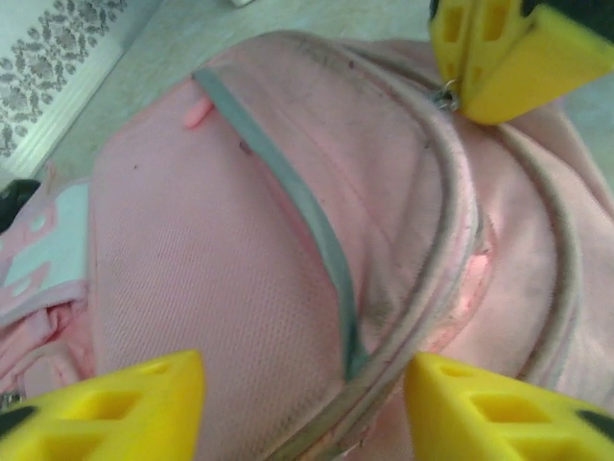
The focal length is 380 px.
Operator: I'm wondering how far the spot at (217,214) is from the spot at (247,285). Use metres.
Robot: About 0.037 metres.
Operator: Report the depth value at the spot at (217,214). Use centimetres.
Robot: About 14.7 centimetres.
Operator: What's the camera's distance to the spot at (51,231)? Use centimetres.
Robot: About 22.0 centimetres.
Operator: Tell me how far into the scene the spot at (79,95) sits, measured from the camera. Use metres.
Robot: About 0.549 metres.
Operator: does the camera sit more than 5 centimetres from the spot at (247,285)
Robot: Yep.
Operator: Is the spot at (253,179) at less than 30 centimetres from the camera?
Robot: Yep.
